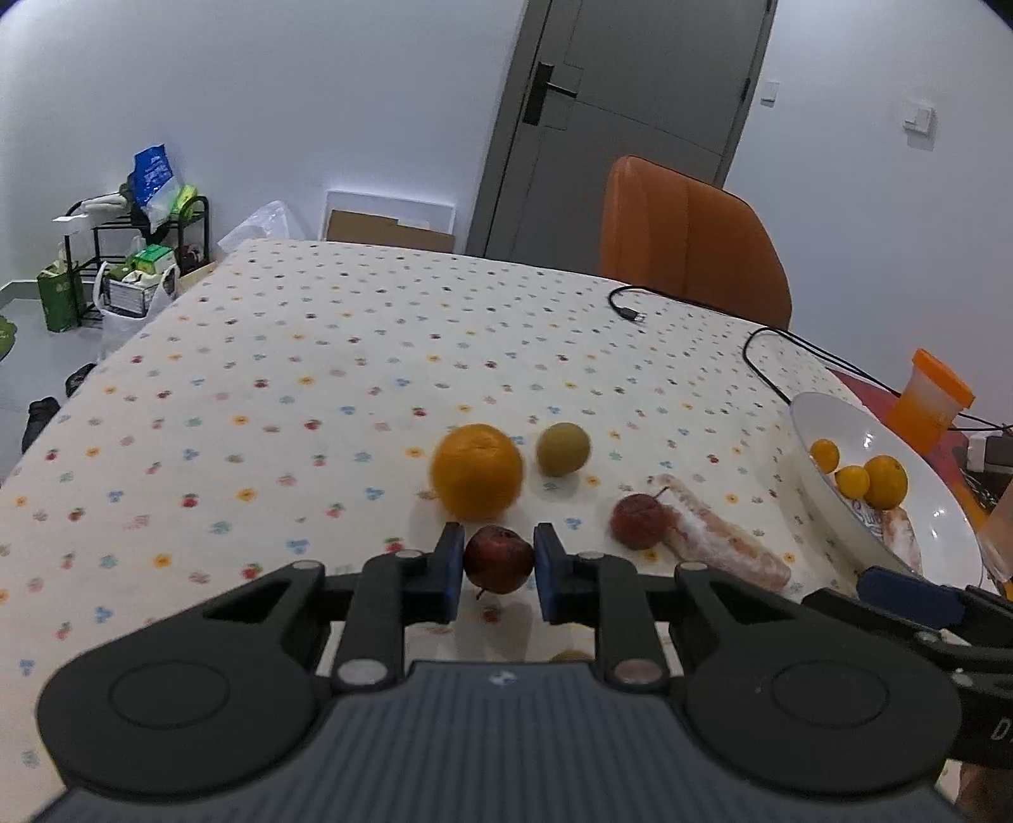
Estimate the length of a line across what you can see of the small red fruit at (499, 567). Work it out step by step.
Real span ≈ 2.0 cm
Edge pixels: (499, 526), (499, 594)
Span in pixels = 594 − 526 = 68 px
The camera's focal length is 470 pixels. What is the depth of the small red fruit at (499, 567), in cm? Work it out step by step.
Depth = focal length × real span ÷ span in pixels = 470 × 2.0 ÷ 68 = 13.8 cm
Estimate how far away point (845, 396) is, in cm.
45.2
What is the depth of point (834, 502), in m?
0.21
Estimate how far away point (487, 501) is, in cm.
18.3
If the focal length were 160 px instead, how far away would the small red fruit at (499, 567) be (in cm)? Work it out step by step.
Depth = focal length × real span ÷ span in pixels = 160 × 2.0 ÷ 68 = 4.7 cm
